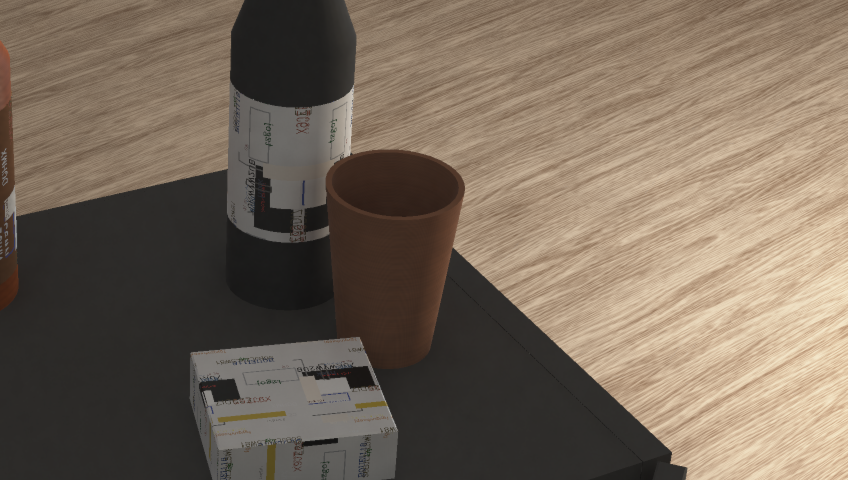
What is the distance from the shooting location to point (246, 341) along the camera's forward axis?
103.2 centimetres

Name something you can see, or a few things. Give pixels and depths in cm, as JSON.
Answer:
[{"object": "box", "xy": [293, 412], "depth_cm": 93.9}]

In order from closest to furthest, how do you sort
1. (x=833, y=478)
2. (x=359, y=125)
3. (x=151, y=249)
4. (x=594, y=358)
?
(x=151, y=249)
(x=833, y=478)
(x=594, y=358)
(x=359, y=125)

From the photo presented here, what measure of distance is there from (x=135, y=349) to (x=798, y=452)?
92.5 centimetres

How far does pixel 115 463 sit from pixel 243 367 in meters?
0.072

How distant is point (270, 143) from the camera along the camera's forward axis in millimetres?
1008

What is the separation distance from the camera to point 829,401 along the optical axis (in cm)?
187.9

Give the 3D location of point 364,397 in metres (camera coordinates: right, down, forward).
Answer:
(-0.027, 0.071, 0.952)

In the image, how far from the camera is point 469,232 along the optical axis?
81.97 inches

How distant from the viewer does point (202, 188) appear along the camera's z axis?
1.153 meters

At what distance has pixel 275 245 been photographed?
1.037 meters

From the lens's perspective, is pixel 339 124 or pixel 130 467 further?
pixel 339 124

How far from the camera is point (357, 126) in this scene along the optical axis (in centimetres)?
225.1

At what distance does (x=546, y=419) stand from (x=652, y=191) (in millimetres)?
1202

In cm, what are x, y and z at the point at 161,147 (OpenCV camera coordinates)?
(-27.1, -9.6, 218.3)

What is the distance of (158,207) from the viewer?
1.133m

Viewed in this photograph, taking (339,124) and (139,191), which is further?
(139,191)

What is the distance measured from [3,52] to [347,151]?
17.1 cm
